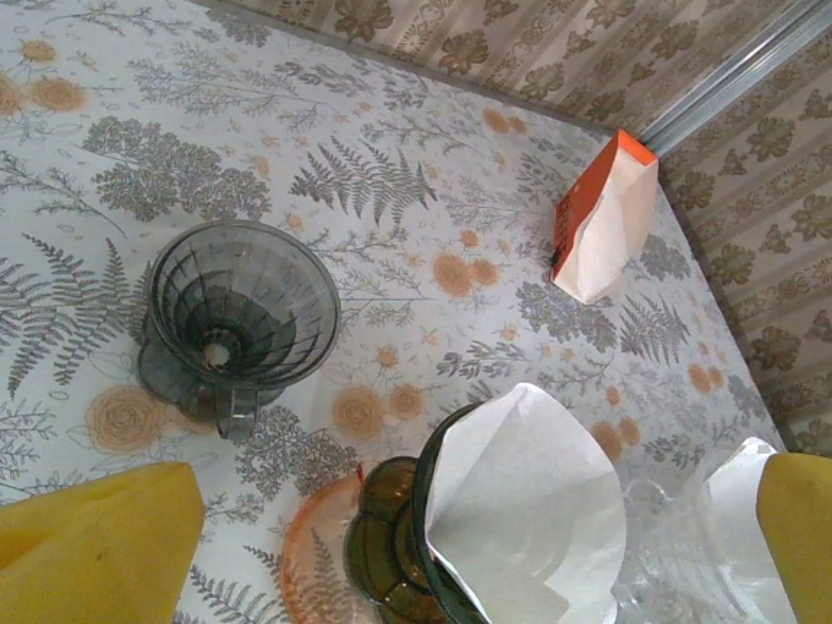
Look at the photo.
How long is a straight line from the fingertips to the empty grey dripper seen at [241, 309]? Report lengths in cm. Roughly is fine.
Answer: The fingertips are 31 cm from the empty grey dripper seen at [241, 309].
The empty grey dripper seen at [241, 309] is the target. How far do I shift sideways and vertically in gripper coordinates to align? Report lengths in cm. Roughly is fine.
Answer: To line the gripper up with the empty grey dripper seen at [241, 309] in its own frame, it should move 15 cm to the left and 11 cm down.
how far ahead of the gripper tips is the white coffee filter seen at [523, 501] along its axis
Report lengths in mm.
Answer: The white coffee filter seen at [523, 501]: 135 mm.
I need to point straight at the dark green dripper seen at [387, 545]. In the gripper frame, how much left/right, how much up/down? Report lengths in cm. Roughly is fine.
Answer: The in-plane displacement from the gripper axis to the dark green dripper seen at [387, 545] amounts to 4 cm to the left and 17 cm down.
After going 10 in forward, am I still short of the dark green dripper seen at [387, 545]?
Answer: No
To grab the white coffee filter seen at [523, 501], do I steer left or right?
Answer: Right.
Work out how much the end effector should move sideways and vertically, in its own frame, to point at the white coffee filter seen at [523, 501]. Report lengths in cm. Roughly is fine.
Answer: The alignment correction needed for the white coffee filter seen at [523, 501] in the gripper's frame is 3 cm to the right and 15 cm down.
